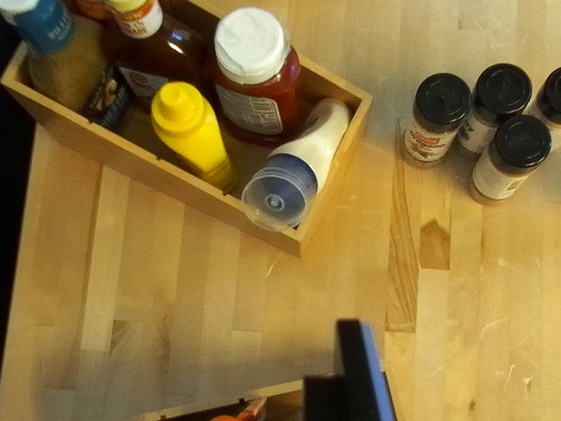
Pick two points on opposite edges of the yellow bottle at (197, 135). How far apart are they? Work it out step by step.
Real span ≈ 4.0 cm
Endpoints: (178, 153), (216, 120)
Span in the image = √((216 − 178)² + (153 − 120)²) = 50 px
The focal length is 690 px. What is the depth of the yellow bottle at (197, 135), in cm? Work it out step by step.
Distance = focal length × real span ÷ span in the image = 690 × 4.0 ÷ 50 = 55.2 cm
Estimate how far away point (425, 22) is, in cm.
68.0
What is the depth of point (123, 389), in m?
0.64
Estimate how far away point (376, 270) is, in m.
0.64
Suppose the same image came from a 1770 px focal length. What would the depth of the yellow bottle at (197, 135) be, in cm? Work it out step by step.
Distance = focal length × real span ÷ span in the image = 1770 × 4.0 ÷ 50 = 141.6 cm
